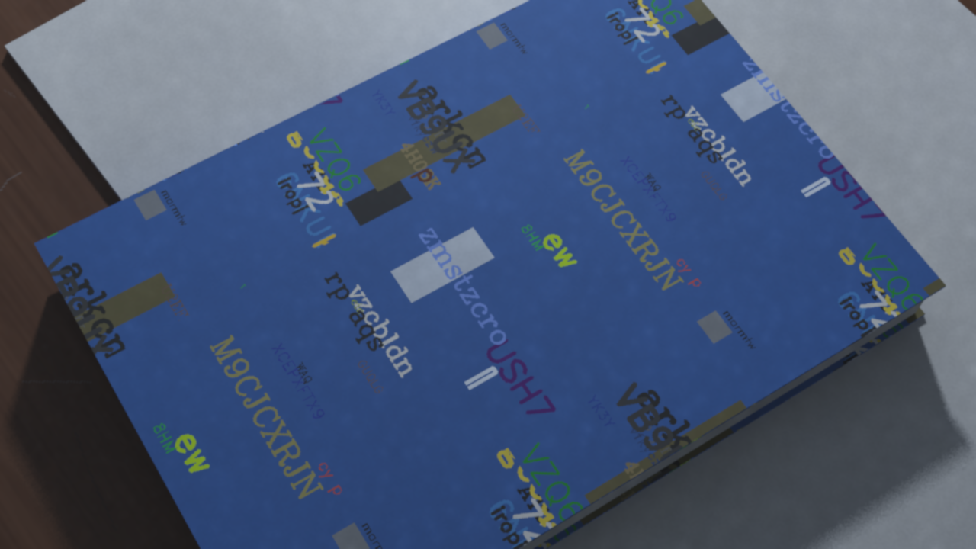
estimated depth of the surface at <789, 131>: 344mm
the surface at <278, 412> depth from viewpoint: 307mm
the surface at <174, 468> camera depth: 300mm
